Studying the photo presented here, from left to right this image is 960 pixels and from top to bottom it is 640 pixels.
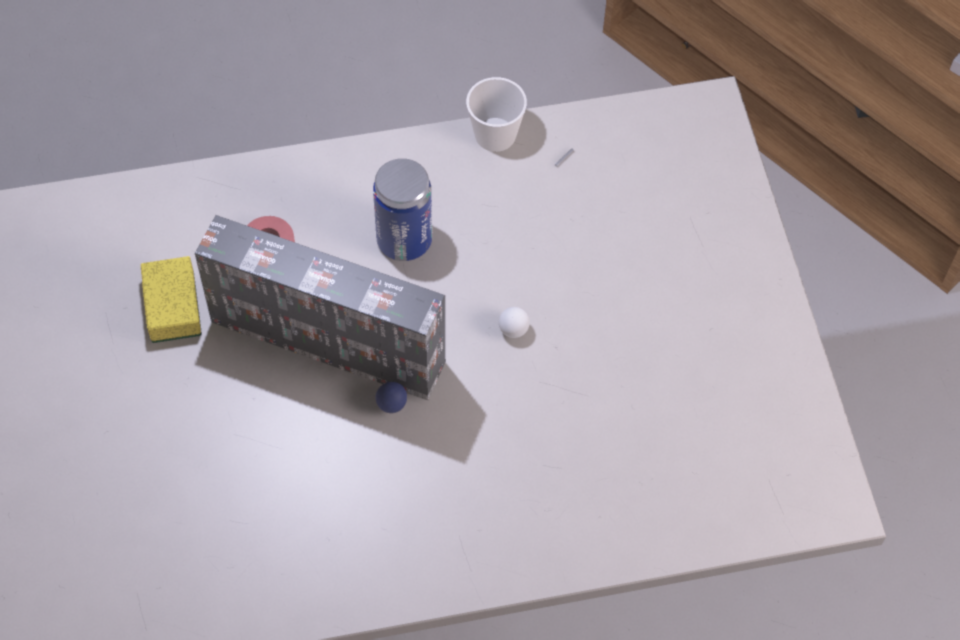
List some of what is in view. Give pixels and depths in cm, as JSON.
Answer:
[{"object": "sponge", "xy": [170, 299], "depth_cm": 230.7}, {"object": "ball", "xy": [514, 322], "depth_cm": 229.9}]

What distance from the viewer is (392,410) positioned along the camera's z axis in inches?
88.67

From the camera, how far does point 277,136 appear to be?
3.552 metres

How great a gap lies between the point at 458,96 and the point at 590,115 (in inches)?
44.54

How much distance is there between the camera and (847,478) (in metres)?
2.241

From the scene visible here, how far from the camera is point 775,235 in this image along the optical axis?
2.411 m

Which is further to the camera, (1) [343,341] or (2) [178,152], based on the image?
(2) [178,152]

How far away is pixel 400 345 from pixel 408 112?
1471 mm

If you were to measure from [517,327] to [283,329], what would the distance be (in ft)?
0.973

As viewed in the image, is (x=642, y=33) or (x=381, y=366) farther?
(x=642, y=33)

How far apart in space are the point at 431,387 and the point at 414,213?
221 mm

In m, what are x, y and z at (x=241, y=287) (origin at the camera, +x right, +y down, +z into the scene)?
(-0.293, -0.040, 2.214)

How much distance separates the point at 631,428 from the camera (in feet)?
7.448

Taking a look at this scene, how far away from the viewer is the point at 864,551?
10.319 feet

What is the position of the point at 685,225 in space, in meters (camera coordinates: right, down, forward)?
(0.275, -0.127, 2.417)

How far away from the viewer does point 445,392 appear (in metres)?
2.291

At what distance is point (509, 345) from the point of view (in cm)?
232.5

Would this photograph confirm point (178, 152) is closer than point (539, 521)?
No
